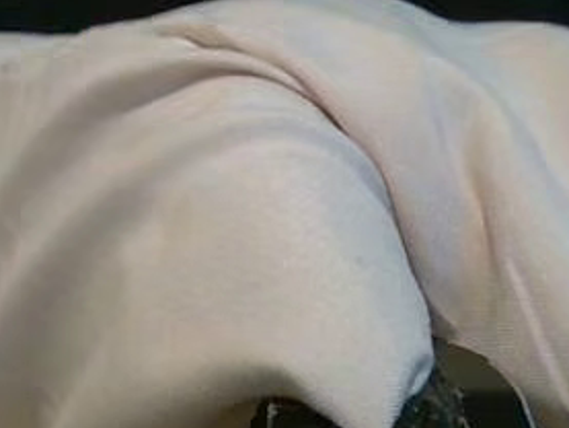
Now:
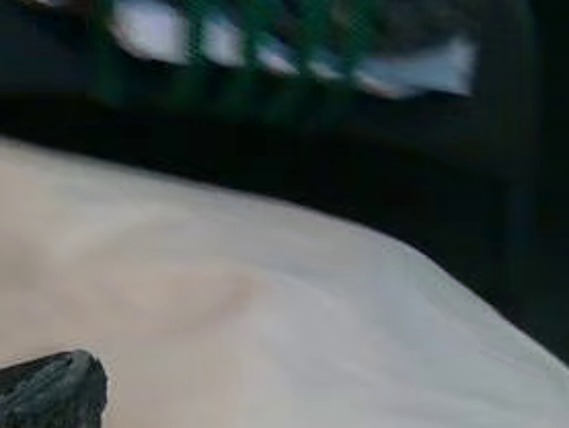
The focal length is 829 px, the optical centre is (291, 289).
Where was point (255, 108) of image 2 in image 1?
hidden
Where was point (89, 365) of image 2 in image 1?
on the gripper
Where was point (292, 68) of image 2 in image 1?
hidden
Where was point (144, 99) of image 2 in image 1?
hidden
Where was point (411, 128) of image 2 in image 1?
hidden
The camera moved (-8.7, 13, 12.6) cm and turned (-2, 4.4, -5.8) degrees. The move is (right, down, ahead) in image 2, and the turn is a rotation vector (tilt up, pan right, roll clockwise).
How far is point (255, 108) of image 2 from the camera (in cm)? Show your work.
Same point in image 1: hidden, so can't triangulate
Depth ≈ 47.1 cm
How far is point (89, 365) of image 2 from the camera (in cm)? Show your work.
Same point in image 1: it moves with the camera, so can't triangulate
Depth ≈ 10.5 cm
